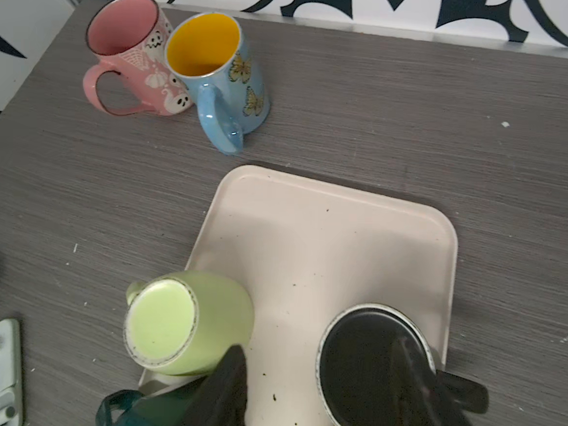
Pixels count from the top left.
[request] If this shot were displayed unmirrored, unlike a selfie preview, is the pink mug @ (128, 30) on the left or right of the handle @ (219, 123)?
[reply] left
[request] Poking the handle so it drifts away from the pink mug @ (128, 30): left or right side, as the camera sees it?
[reply] left
[request] Turning the camera which way, left or right, would fail to move the green mug @ (190, 314) toward the centre of the frame?
[reply] right
[request] Hooking the green mug @ (190, 314) and towing it leftward across the picture would take it which way, away from the centre or toward the centre?
[reply] away from the centre
